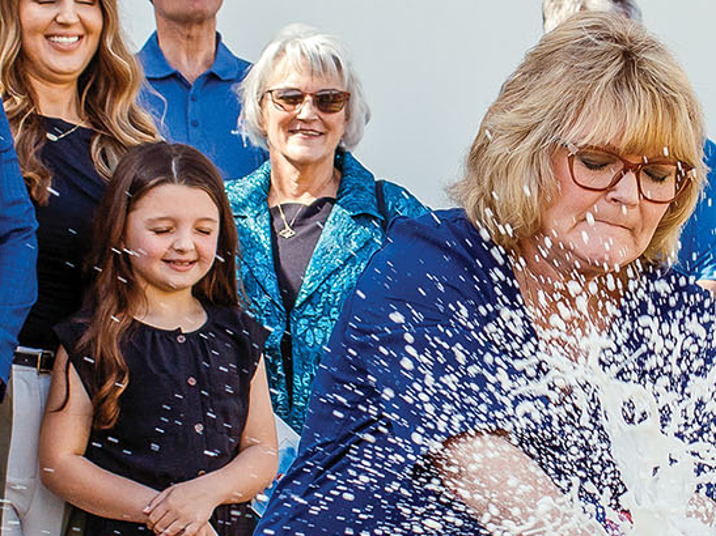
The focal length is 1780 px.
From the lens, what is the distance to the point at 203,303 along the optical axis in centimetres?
405

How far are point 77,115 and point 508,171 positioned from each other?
1956mm

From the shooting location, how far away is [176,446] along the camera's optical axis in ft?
12.6

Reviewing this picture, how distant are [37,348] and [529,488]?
1927 millimetres

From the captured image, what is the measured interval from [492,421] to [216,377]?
161cm

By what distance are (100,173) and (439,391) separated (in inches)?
74.7

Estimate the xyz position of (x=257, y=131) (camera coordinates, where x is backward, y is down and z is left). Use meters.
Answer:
(-4.56, -0.35, 0.26)

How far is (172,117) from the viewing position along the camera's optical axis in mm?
5123

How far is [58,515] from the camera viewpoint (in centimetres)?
388

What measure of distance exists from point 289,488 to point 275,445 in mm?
1484

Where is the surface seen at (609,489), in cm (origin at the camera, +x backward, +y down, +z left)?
(-248, 31, -35)

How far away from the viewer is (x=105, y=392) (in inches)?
150

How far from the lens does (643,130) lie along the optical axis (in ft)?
8.09

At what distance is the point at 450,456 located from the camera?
2.33 m

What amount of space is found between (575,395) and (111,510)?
5.01 feet

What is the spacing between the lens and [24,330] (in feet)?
13.0

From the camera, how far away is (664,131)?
8.16 feet

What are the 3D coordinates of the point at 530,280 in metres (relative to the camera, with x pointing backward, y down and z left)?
(-2.52, 0.02, -0.24)
